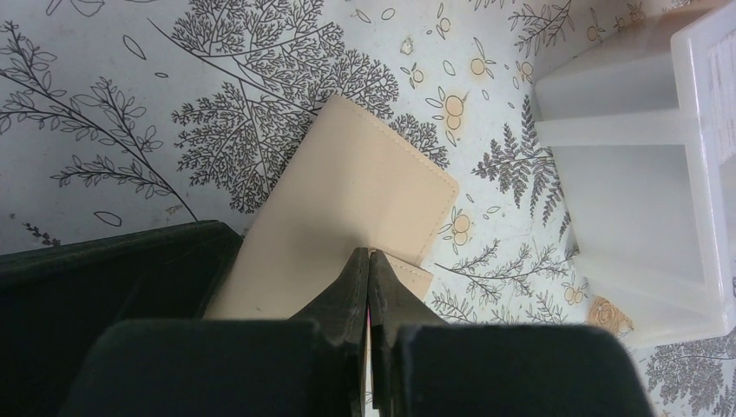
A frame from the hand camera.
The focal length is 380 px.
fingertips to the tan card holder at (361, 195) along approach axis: 25 mm
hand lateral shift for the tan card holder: left: 4 mm
